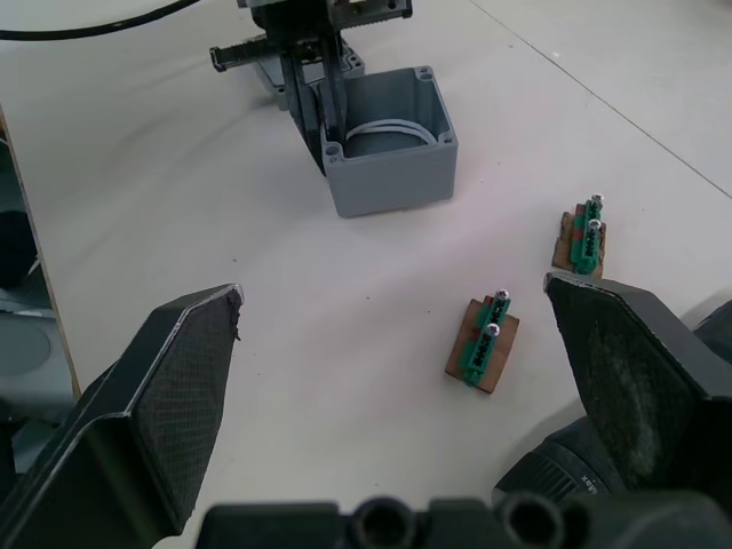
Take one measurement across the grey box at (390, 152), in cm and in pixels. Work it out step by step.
True size ≈ 8.4 cm
Edges: (377, 73), (400, 208)
Size in the image = √((400 - 377)² + (208 - 73)²) = 137 px
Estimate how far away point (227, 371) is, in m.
0.095
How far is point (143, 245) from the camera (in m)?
0.270
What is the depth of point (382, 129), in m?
0.288
